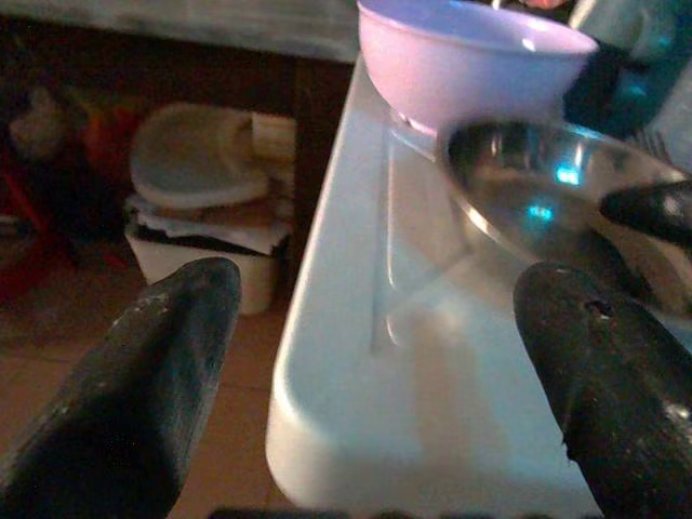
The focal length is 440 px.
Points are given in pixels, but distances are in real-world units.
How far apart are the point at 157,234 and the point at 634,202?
2.907ft

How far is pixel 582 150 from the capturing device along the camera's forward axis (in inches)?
9.24

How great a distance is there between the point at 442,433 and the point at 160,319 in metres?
0.086

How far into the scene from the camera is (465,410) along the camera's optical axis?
0.127m

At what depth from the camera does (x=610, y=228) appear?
0.213 meters

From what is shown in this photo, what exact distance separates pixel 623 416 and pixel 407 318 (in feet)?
0.302

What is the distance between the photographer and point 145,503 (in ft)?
0.210

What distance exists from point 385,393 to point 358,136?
0.185 meters

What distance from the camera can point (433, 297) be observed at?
0.537 ft

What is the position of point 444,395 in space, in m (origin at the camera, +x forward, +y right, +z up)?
(0.131, 0.028, -0.041)

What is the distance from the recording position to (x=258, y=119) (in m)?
1.009

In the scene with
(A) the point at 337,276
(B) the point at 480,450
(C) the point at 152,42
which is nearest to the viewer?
(B) the point at 480,450

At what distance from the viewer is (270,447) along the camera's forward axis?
144mm

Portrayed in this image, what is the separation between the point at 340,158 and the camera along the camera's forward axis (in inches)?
9.80

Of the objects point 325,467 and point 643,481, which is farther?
point 325,467

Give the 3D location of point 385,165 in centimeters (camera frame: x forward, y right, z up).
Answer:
(24.6, 2.0, 5.1)

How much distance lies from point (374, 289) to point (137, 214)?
0.878 meters

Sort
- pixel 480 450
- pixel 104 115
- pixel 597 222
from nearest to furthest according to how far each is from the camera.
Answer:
pixel 480 450
pixel 597 222
pixel 104 115

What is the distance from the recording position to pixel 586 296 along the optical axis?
7.9 centimetres

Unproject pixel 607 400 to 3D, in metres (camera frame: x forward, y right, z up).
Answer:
(0.067, 0.040, -0.022)

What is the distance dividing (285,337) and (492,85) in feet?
0.571

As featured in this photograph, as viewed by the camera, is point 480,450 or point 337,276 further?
point 337,276

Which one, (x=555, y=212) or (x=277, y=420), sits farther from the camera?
(x=555, y=212)
